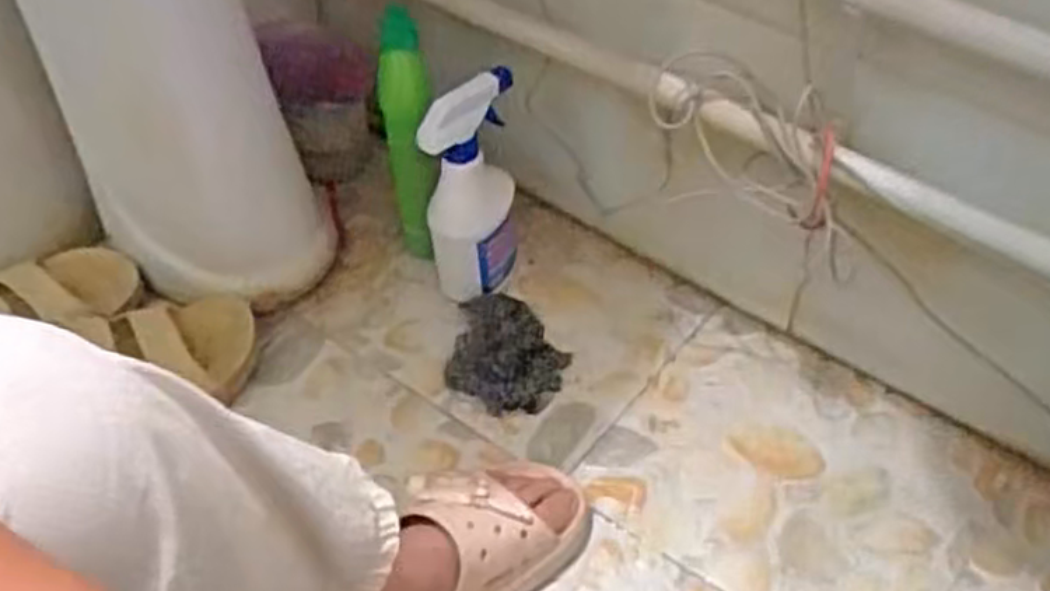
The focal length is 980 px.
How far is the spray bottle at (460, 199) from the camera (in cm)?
86.1
